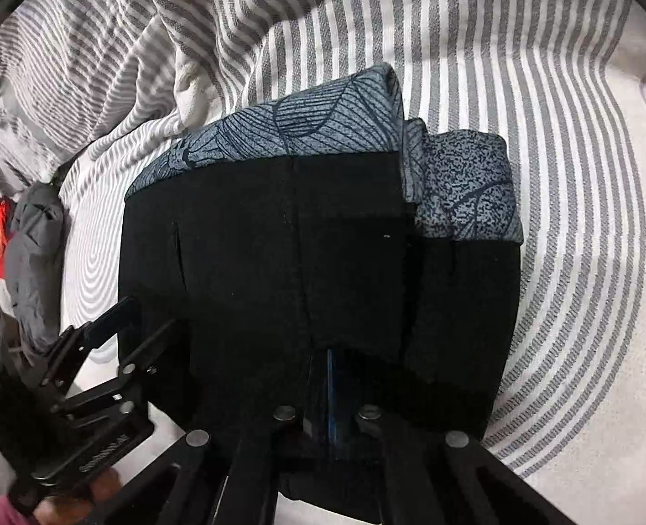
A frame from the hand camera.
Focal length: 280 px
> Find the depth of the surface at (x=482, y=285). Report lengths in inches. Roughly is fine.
4 inches
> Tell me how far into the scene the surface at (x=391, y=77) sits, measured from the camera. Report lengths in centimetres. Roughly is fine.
9 centimetres
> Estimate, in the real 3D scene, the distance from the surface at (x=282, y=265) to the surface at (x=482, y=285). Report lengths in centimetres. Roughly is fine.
8 centimetres
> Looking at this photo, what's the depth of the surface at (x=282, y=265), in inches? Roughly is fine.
5 inches
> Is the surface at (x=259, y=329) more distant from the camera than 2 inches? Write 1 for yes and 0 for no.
1
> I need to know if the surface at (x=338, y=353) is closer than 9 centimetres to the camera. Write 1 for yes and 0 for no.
0
